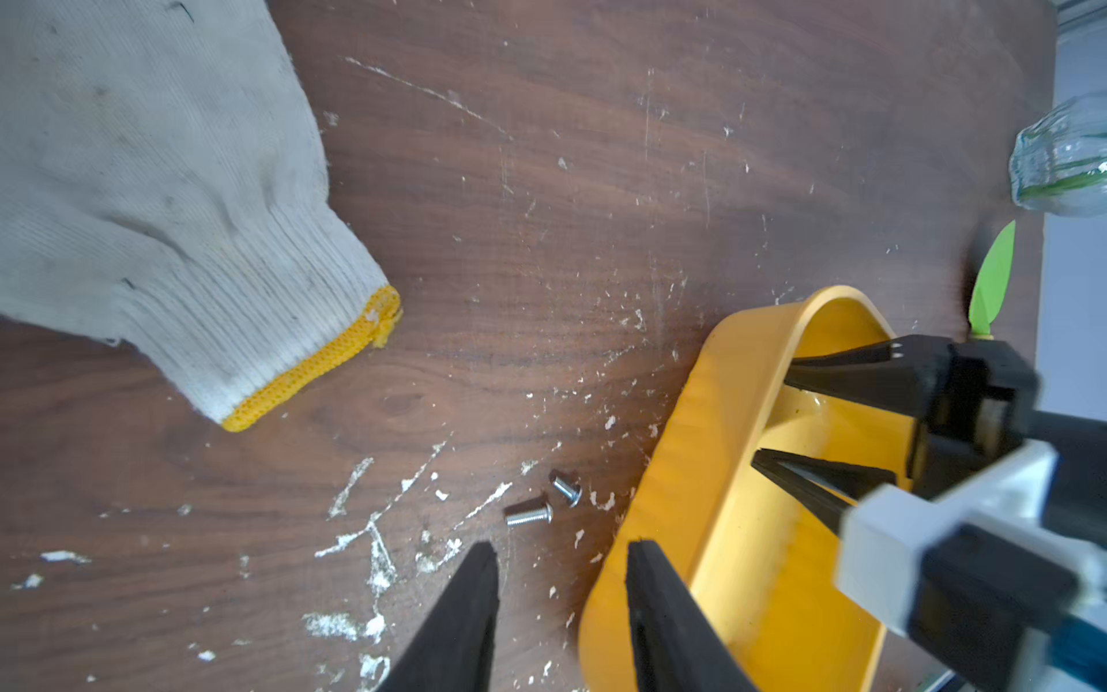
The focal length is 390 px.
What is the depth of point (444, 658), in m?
0.06
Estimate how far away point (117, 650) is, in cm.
13.2
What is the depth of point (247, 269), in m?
0.13
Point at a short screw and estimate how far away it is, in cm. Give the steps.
Position in the image: (543, 512)
Endpoints: (505, 517), (552, 511)
Size in the image = √((552 − 505)² + (517 − 511)²) = 47 px
Physical size ≈ 2.4 cm
Depth = focal length × physical size ÷ size in the image = 390 × 2.4 ÷ 47 = 19.9 cm
